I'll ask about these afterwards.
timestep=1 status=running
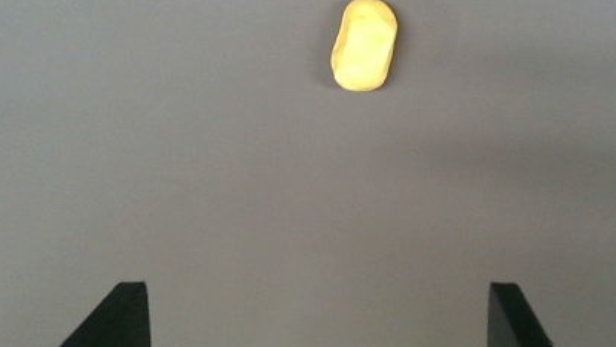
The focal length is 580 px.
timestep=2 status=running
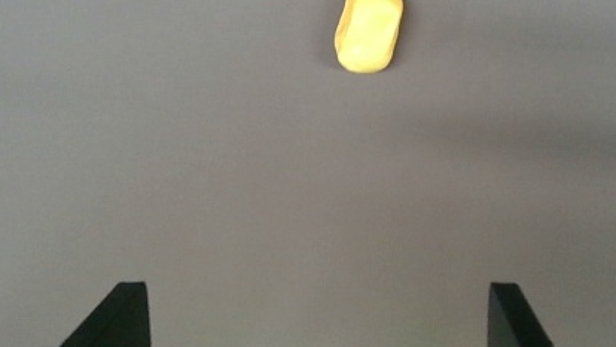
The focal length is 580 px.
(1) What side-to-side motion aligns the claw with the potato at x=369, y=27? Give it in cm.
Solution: Right 2.3 cm.
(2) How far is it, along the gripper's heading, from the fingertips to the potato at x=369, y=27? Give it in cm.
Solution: About 39.2 cm.
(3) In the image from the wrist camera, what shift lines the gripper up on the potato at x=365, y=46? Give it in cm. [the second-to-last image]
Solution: Right 1.9 cm; up 8.2 cm.
